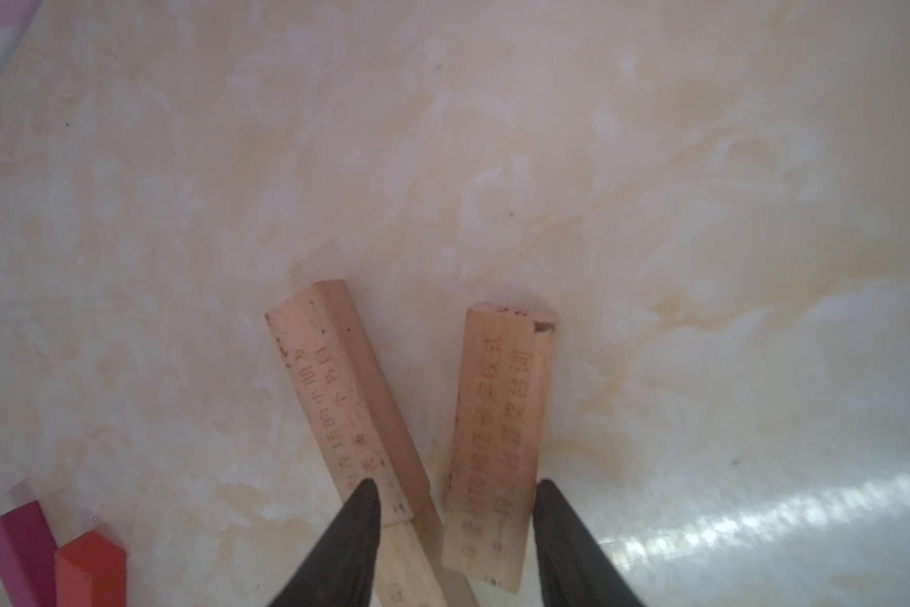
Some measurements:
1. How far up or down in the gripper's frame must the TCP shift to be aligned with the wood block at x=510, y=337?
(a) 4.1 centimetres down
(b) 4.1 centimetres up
b
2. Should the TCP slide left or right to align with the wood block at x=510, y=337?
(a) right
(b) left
a
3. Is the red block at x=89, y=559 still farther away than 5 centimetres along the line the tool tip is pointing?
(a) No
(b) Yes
a
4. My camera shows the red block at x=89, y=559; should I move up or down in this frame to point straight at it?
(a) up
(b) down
b
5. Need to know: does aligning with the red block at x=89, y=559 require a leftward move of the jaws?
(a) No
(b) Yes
b
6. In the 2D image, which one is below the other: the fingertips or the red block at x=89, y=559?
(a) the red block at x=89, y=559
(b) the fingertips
a
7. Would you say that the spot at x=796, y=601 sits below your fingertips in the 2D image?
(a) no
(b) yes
b
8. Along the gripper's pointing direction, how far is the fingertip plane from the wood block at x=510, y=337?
1.1 centimetres
